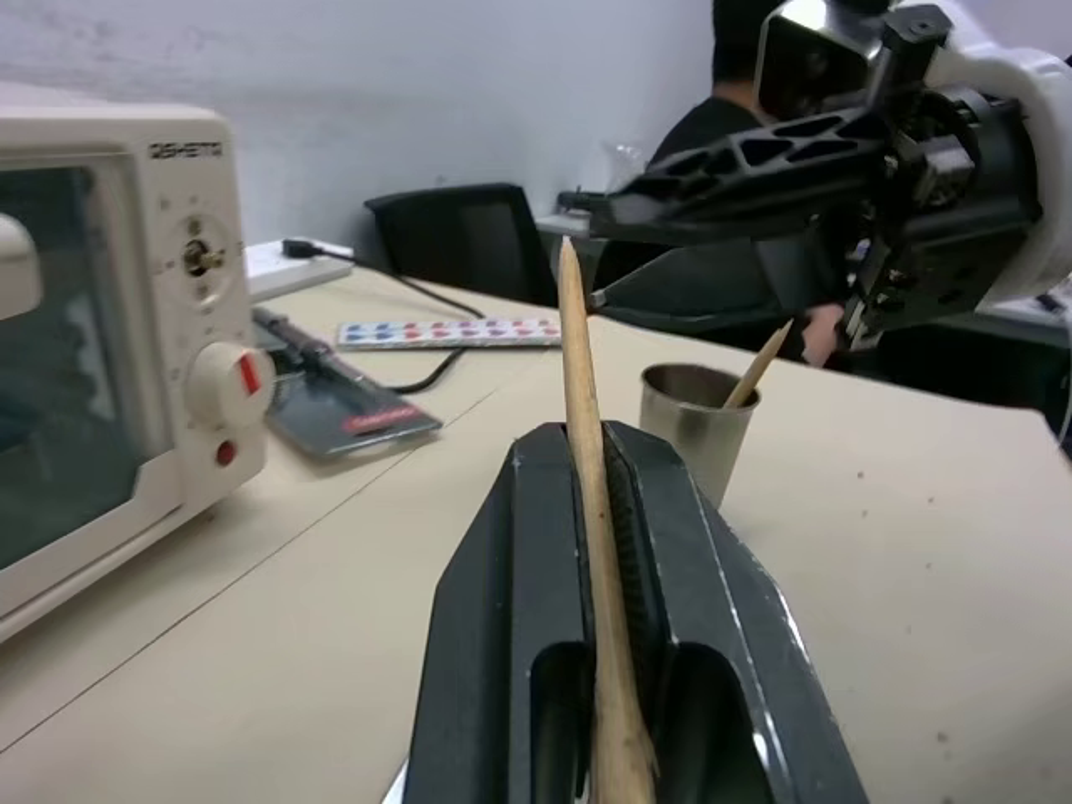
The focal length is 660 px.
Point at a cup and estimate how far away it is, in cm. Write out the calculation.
Position in the image: (697, 431)
Edge pixels: (640, 409), (741, 446)
Span in pixels = sqrt((741 - 640)^2 + (446 - 409)^2) = 108 px
Real span ≈ 6.1 cm
Depth = focal length * real span / span in pixels = 660 * 6.1 / 108 = 37.3 cm
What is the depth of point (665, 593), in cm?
6.2
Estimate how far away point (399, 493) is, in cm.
40.6
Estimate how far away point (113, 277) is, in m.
0.26
